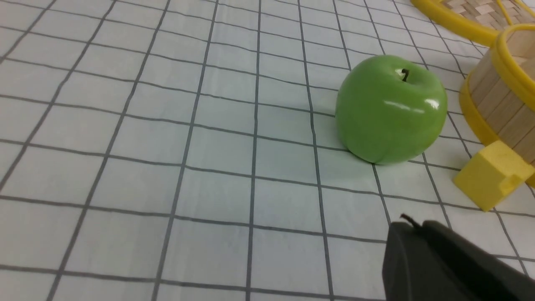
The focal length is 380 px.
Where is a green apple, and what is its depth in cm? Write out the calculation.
Position in the image: (393, 98)
Opposite edges: (339, 90), (439, 132)
Apparent size = sqrt((439 - 339)**2 + (132 - 90)**2) = 108 px
True size ~ 7.7 cm
Distance from the camera = focal length * true size / apparent size = 380 * 7.7 / 108 = 27.1 cm
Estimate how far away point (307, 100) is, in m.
0.333
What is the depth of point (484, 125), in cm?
35.2
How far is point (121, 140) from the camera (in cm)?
25.6
